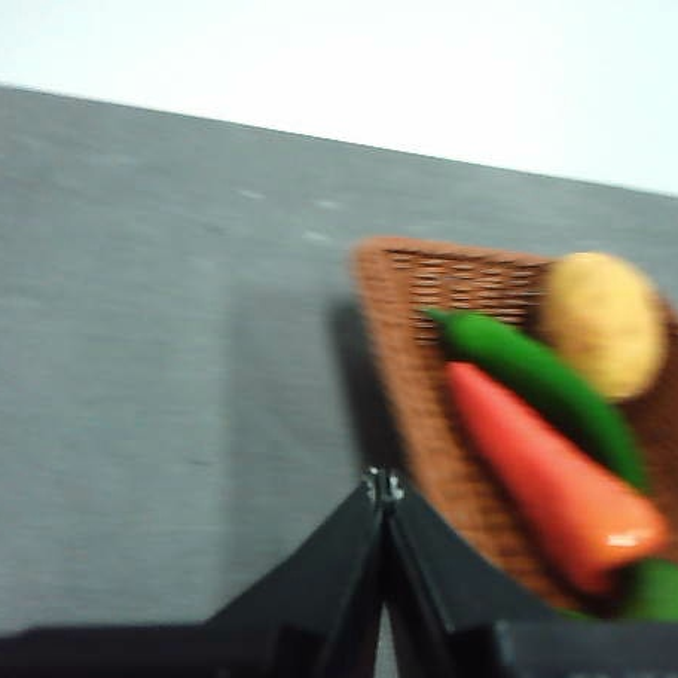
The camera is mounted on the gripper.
**Question:** What planar move lines the claw up with the carrot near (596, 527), no forward motion? In cm, please. No need to be exact. Format: JSON Positive means right and up.
**Answer:** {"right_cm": 8, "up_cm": -7}

**Question:** Before grasping the yellow-brown potato, should you move the gripper right? Format: JSON
**Answer:** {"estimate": true}

**Question:** how far forward along the approach axis is the carrot relative to the finger tips
In cm, please. No need to be exact. Format: JSON
**Answer:** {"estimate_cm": 10}

**Question:** Would the hand remain short of the yellow-brown potato following a 40 cm forward move along its axis? Format: JSON
**Answer:** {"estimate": false}

